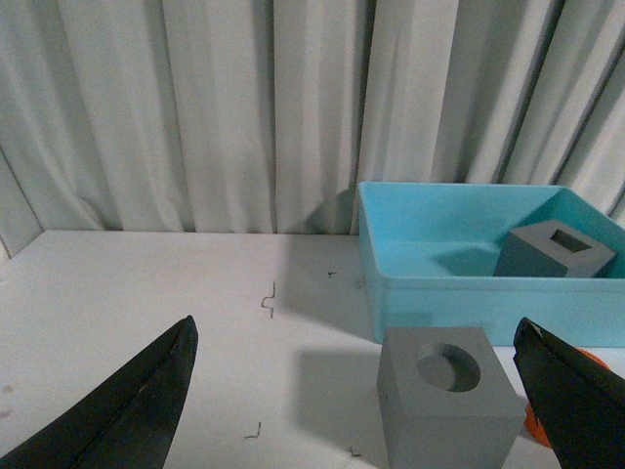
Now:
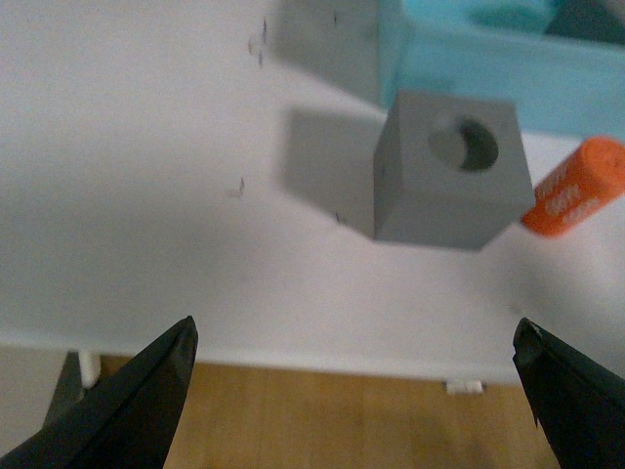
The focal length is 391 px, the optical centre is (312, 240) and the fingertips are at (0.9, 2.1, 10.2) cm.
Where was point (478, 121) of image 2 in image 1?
[457, 346]
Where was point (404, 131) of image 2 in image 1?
[395, 362]
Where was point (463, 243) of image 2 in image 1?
[478, 465]
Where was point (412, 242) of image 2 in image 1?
out of view
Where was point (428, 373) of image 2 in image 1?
out of view
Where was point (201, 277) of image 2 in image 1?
out of view
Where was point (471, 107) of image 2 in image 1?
[448, 336]
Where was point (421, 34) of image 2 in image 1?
[396, 282]
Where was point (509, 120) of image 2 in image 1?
[482, 342]
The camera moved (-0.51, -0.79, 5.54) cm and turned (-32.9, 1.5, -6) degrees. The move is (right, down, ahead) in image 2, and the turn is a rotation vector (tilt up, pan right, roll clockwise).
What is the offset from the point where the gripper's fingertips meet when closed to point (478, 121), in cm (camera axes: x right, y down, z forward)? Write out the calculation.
Same point in image 1: (457, 346)
Lens distortion: small
Corrected for the turn = (457, 346) rotated by (32.9, -1.5, 6) degrees = (446, 130)
Parallax in x = 446 - 478 = -32 px
Pixels from centre = 446 - 312 = 134 px
Depth = (focal length * move right - pixels from centre * move ahead) / parallax = (391 * (-0.51) - 134 * 5.54) / (-32) = (-199.41 - 742.36) / (-32) = -941.77 / (-32) = 29.4 cm
Right of the camera = (x - centre x) * depth / focal length = (478 - 312) * 29.4 / 391 = 12.5 cm
Down from the camera = (y - centre y) * depth / focal length = (121 - 240) * 29.4 / 391 = -8.9 cm
Offset = (right, down, depth) - fingertips = (12.5, -8.9, 29.4) - (0.9, 2.1, 10.2) = (11.6, -11.0, 19.2) cm
Between the fingers? no
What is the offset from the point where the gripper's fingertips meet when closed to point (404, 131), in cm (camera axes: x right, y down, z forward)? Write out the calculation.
Same point in image 1: (395, 362)
Lens distortion: small
Corrected for the turn = (395, 362) rotated by (32.9, -1.5, 6) degrees = (382, 139)
Parallax in x = 382 - 404 = -22 px
Pixels from centre = 382 - 312 = 70 px
Depth = (focal length * move right - pixels from centre * move ahead) / parallax = (391 * (-0.51) - 70 * 5.54) / (-22) = (-199.41 - 387.8) / (-22) = -587.21 / (-22) = 26.7 cm
Right of the camera = (x - centre x) * depth / focal length = (404 - 312) * 26.7 / 391 = 6.3 cm
Down from the camera = (y - centre y) * depth / focal length = (131 - 240) * 26.7 / 391 = -7.4 cm
Offset = (right, down, depth) - fingertips = (6.3, -7.4, 26.7) - (0.9, 2.1, 10.2) = (5.4, -9.5, 16.5) cm
Between the fingers? no
